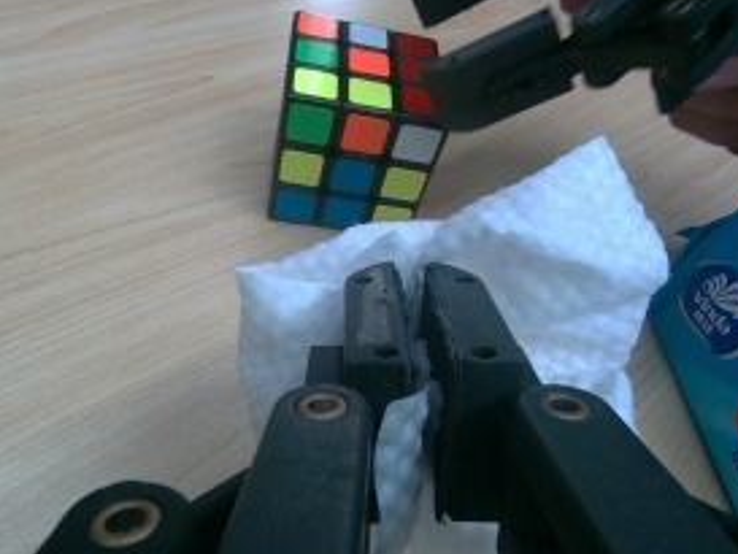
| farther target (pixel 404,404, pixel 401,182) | pixel 401,182 |
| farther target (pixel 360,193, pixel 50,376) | pixel 360,193 |
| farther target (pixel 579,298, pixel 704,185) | pixel 704,185 |
